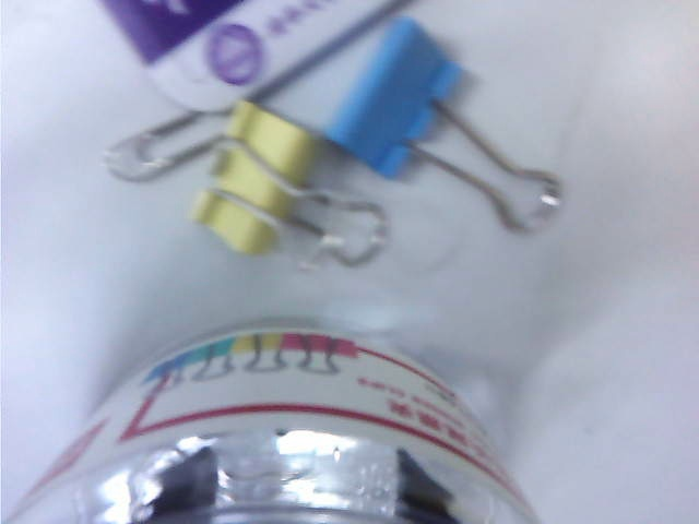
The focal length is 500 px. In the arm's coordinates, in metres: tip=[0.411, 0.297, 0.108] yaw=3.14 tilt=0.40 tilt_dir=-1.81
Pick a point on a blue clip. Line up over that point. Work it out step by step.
Blue clip: pixel (388, 98)
Where the gripper would land: (309, 453)
Offset right in the picture ≈ 0.015 m
Offset up in the picture ≈ 0.067 m
Picture right, in the arm's axes = (cos(yaw), sin(yaw)) = (cos(3.14), sin(3.14)) = (-1.000, 0.002)
Picture up, in the arm's axes = (-sin(yaw), cos(yaw)) = (-0.002, -1.000)
Move = offset right × picture right + offset up × picture up = 0.015 × (-1.000, 0.002) + 0.067 × (-0.002, -1.000) = (-0.015, -0.067) m
Target = tip + move = (0.411, 0.297) + (-0.015, -0.067) = (0.396, 0.230) m
Length of the move = √((-0.015)² + (-0.067)²) = 0.069 m
Already lined up (within 0.02 m)? 0.069 ≥ 0.02, so no
